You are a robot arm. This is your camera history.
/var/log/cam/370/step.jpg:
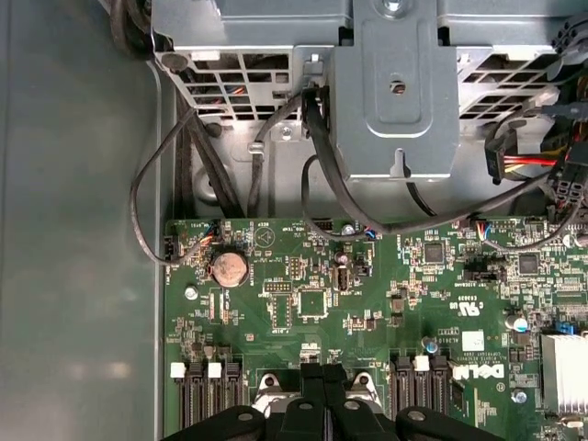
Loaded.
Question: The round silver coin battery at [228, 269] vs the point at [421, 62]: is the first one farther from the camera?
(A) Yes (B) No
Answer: (A) Yes

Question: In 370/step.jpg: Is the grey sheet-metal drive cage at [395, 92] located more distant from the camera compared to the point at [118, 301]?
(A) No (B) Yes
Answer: (A) No

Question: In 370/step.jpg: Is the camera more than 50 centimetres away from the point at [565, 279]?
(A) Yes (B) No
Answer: (B) No

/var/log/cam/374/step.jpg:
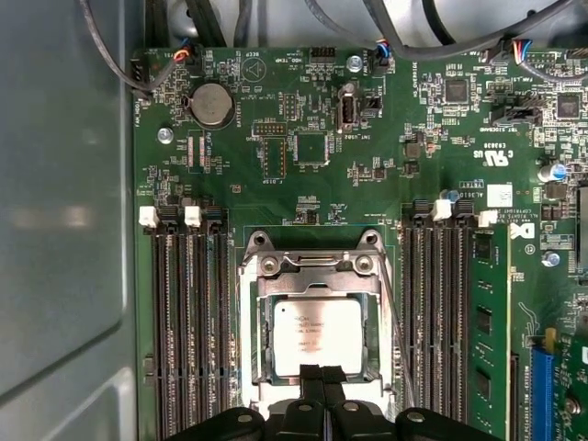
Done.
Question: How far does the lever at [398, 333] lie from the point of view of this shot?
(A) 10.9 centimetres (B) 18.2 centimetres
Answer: (B) 18.2 centimetres

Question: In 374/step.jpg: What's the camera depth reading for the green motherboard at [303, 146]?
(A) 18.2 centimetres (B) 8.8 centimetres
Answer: (A) 18.2 centimetres

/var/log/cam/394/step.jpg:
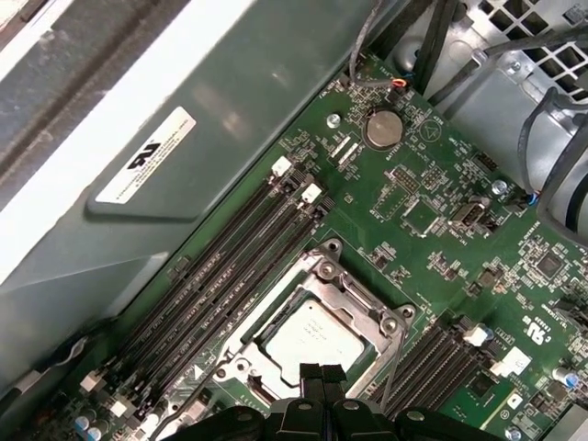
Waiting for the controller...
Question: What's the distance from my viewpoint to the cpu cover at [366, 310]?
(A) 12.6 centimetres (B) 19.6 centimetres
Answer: (B) 19.6 centimetres

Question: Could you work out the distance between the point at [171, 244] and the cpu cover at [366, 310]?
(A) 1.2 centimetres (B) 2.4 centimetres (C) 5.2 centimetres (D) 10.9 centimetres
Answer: (D) 10.9 centimetres

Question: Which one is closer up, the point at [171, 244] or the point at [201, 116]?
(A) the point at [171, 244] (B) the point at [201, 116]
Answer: (B) the point at [201, 116]

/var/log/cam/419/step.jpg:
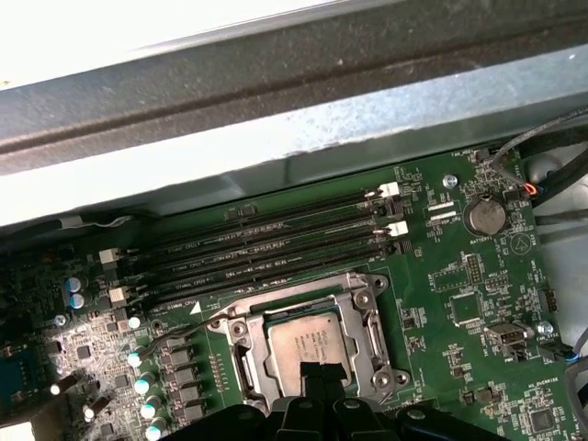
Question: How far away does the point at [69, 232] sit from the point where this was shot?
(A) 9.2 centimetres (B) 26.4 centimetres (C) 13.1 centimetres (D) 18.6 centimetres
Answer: (D) 18.6 centimetres

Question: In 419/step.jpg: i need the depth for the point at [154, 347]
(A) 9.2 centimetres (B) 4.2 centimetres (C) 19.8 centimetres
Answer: (C) 19.8 centimetres

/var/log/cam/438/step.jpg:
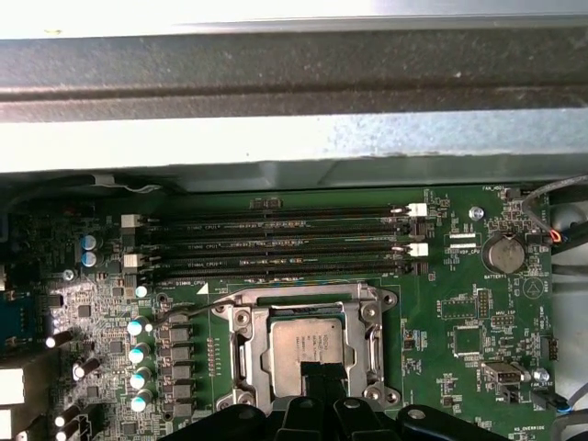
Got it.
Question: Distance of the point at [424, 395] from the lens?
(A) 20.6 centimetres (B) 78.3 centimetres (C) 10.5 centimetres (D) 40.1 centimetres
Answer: (A) 20.6 centimetres

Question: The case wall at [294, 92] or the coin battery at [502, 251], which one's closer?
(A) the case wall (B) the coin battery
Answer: (A) the case wall

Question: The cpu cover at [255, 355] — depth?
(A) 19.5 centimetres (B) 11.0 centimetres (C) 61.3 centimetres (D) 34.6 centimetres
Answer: (A) 19.5 centimetres

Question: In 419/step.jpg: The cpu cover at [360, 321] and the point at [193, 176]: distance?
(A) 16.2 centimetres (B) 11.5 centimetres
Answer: (A) 16.2 centimetres

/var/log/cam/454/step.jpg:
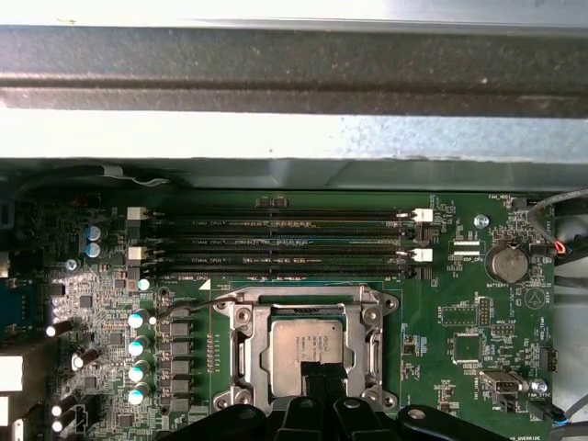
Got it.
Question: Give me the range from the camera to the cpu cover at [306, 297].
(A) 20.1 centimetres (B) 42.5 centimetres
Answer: (A) 20.1 centimetres

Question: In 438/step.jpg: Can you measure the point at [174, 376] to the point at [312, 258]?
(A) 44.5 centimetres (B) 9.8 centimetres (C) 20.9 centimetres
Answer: (B) 9.8 centimetres

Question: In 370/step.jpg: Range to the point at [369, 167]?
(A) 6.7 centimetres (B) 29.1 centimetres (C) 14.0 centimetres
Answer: (C) 14.0 centimetres

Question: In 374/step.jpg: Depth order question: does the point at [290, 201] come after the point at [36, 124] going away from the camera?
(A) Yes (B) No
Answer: (A) Yes

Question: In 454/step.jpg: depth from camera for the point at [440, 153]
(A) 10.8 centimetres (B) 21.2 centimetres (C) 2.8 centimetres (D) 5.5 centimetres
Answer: (D) 5.5 centimetres

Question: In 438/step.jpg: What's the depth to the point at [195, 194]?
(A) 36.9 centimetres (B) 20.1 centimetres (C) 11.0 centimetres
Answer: (B) 20.1 centimetres

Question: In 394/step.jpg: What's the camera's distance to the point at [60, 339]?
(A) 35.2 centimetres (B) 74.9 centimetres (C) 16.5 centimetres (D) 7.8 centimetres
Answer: (C) 16.5 centimetres

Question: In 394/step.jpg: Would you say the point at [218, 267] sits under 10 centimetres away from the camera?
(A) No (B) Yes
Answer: (A) No

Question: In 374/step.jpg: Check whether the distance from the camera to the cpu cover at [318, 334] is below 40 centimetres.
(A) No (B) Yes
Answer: (B) Yes

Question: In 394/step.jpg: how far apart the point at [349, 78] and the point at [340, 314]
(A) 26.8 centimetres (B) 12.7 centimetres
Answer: (B) 12.7 centimetres

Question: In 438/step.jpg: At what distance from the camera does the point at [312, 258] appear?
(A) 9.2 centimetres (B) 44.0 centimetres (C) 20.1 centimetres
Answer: (C) 20.1 centimetres

